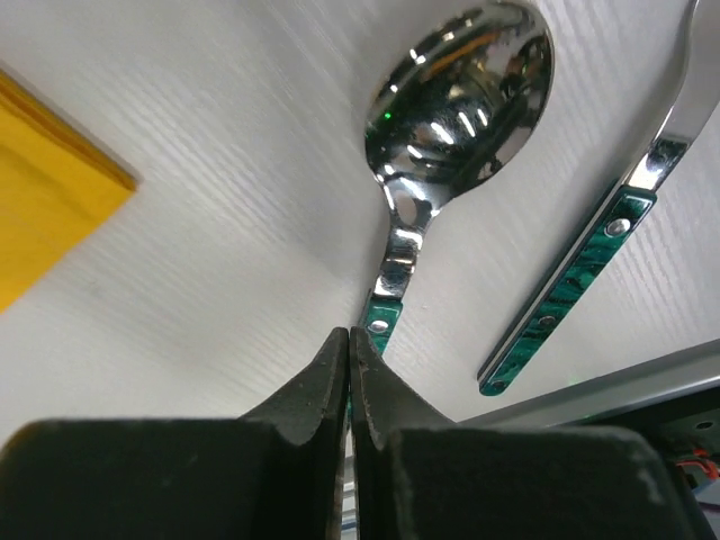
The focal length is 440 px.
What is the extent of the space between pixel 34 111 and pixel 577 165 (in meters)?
0.153

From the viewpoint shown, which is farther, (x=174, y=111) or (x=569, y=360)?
(x=569, y=360)

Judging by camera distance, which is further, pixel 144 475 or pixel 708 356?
pixel 708 356

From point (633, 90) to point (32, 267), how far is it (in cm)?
20.1

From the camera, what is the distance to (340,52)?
0.108 metres

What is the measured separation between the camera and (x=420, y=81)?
99 millimetres

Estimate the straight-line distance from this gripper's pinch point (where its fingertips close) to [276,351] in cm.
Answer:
5.7

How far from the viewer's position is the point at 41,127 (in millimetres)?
119

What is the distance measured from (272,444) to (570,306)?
0.149m

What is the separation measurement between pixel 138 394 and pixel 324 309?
11.5cm

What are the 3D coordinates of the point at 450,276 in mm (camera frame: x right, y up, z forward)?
(33, -1, 161)

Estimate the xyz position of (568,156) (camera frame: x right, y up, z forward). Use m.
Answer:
(0.061, 0.034, 0.127)

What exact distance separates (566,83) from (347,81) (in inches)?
2.24

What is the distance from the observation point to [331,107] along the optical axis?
118 mm

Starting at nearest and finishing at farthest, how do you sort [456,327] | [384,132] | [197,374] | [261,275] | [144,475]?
[144,475] → [384,132] → [261,275] → [456,327] → [197,374]

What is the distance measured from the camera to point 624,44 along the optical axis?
0.107 meters

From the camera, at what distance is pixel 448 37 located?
95 millimetres

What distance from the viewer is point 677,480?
0.221 metres

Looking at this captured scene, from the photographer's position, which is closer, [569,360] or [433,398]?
[569,360]

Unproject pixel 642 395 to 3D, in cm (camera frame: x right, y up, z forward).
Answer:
(13.9, -6.0, 21.5)

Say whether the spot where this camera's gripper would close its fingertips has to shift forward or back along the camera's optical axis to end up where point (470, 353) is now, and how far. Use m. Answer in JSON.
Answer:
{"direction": "forward", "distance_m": 0.044}

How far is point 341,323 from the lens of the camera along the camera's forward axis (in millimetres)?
180

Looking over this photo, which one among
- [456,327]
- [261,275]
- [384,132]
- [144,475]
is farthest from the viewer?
[456,327]

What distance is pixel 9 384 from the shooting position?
0.211 meters

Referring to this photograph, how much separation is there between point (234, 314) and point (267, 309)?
0.046ft

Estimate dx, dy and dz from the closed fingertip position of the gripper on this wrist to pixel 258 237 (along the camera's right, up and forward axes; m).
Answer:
(-0.031, 0.032, 0.000)

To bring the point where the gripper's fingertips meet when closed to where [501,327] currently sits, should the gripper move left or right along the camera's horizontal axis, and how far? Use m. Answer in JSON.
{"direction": "right", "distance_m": 0.062}
